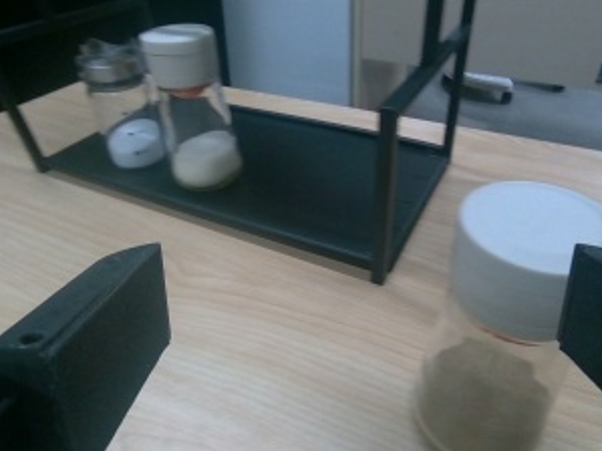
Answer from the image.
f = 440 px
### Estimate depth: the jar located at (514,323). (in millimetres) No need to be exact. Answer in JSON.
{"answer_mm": 151}

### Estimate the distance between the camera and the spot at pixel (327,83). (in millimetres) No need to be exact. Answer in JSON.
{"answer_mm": 1911}

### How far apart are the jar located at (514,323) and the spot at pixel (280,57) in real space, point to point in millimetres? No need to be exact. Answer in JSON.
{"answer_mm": 1955}

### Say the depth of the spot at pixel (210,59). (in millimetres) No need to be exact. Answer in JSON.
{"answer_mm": 353}

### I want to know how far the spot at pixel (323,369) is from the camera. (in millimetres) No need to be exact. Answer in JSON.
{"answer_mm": 258}

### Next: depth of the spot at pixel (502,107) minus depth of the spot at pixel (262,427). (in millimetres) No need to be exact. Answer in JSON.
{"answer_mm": 1862}

